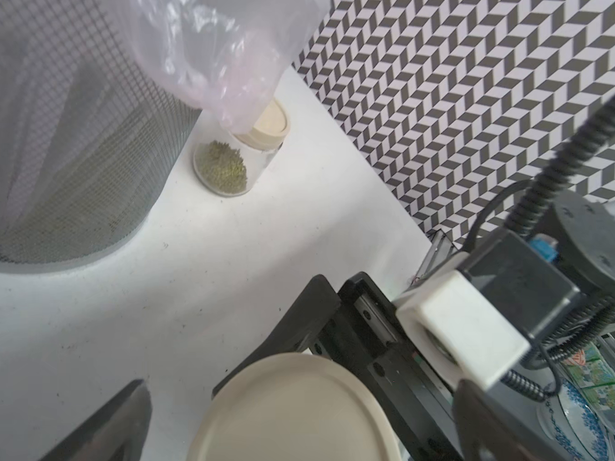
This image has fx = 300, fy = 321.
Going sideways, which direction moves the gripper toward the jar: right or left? left
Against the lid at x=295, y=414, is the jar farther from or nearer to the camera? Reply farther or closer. farther
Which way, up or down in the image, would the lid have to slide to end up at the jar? up
